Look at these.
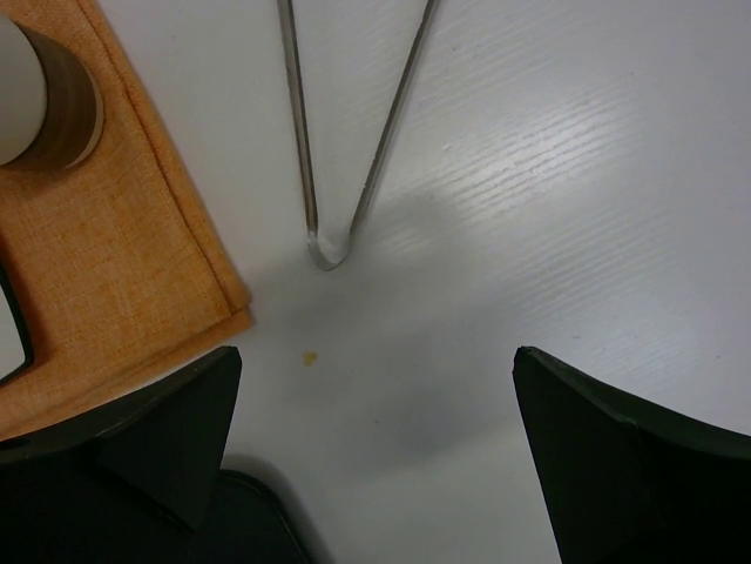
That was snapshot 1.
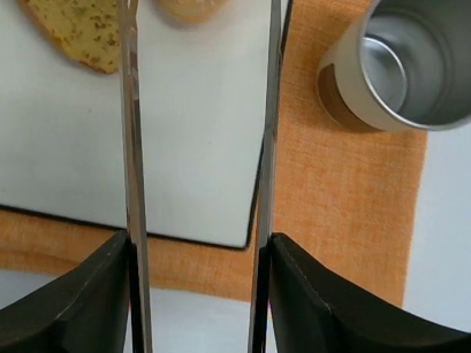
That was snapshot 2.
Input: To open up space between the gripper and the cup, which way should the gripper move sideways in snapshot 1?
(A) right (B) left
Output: (A)
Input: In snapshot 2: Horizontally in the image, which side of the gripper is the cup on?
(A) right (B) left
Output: (A)
